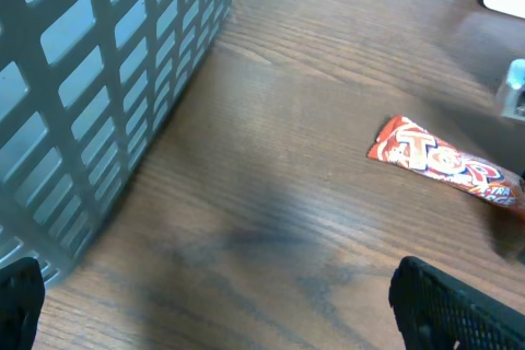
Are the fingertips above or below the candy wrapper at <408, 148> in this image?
Below
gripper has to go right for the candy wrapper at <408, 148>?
Yes
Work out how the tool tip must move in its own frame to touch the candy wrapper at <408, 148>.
Right 17.3 cm, down 6.0 cm, forward 21.0 cm
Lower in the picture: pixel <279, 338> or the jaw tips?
Pixel <279, 338>
